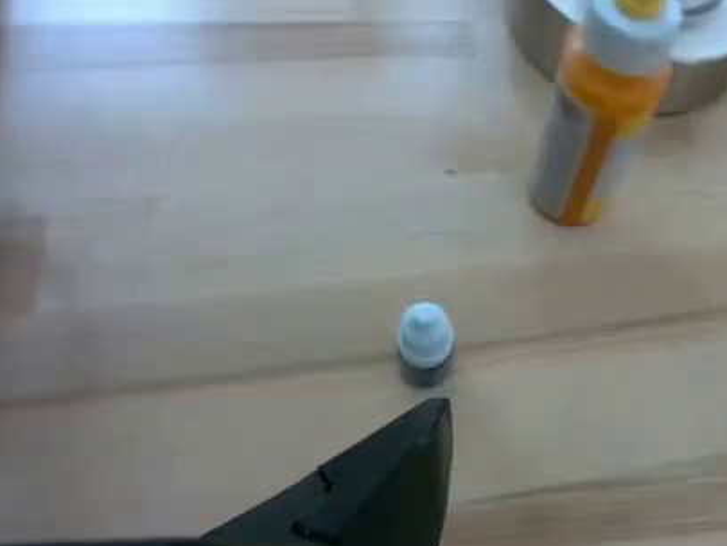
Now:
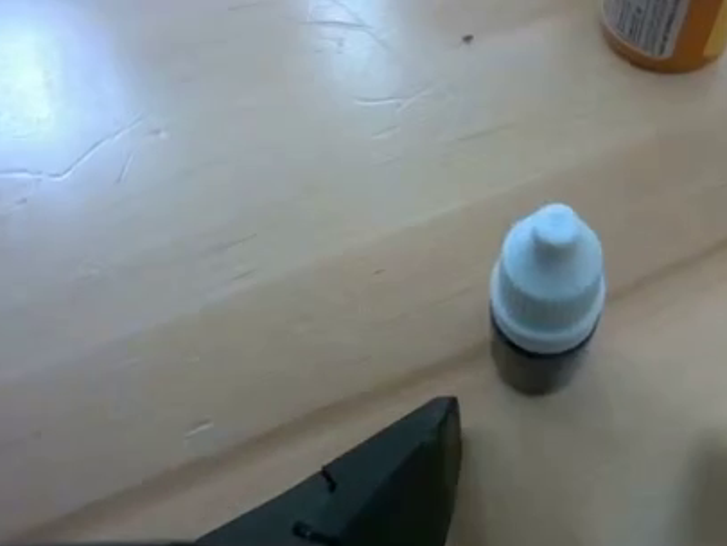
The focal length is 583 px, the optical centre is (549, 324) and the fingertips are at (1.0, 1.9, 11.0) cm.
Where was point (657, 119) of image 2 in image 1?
[547, 251]
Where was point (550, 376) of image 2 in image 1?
[427, 380]
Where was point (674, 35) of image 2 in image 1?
[562, 204]
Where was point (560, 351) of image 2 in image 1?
[424, 368]
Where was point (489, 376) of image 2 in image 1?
[393, 372]
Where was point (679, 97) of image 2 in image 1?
[564, 242]
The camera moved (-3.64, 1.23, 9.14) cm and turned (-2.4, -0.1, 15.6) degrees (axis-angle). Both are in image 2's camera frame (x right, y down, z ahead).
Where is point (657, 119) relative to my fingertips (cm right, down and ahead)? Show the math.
In image 1: (547, 251)
Lens distortion: small
Without the rotation = (547, 251) rotated by (2.4, 0.1, -15.6) degrees = (525, 229)
Disparity in x = 525 - 657 = -132 px
Pixels from centre = 525 - 549 = -24 px
Depth = (focal length × move right - pixels from centre × move ahead) / disparity = (583 × (-3.64) - (-24) × 9.14) / (-132) = (-2122.12 - (-219.36)) / (-132) = -1902.76 / (-132) = 14.4 cm
Right of the camera = (x - centre x) × depth / focal length = (657 - 549) × 14.4 / 583 = 2.7 cm
Down from the camera = (y - centre y) × depth / focal length = (119 - 324) × 14.4 / 583 = -5.1 cm
Offset = (right, down, depth) - fingertips = (2.7, -5.1, 14.4) - (1.0, 1.9, 11.0) = (1.7, -7.0, 3.4) cm
If I closed now, would that point be between the fingertips? no
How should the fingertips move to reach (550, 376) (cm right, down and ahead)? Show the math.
In image 1: (427, 380)
Lens distortion: small
Without the rotation = (427, 380) rotated by (2.4, 0.1, -15.6) degrees = (445, 386)
Disparity in x = 445 - 550 = -105 px
Pixels from centre = 445 - 549 = -104 px
Depth = (focal length × move right - pixels from centre × move ahead) / disparity = (583 × (-3.64) - (-104) × 9.14) / (-105) = (-2122.12 - (-950.56)) / (-105) = -1171.56 / (-105) = 11.2 cm
Right of the camera = (x - centre x) × depth / focal length = (550 - 549) × 11.2 / 583 = 0.0 cm
Down from the camera = (y - centre y) × depth / focal length = (376 - 324) × 11.2 / 583 = 1.0 cm
Offset = (right, down, depth) - fingertips = (0.0, 1.0, 11.2) - (1.0, 1.9, 11.0) = (-1.0, -0.9, 0.2) cm
If I closed now, would that point be between the fingertips? yes
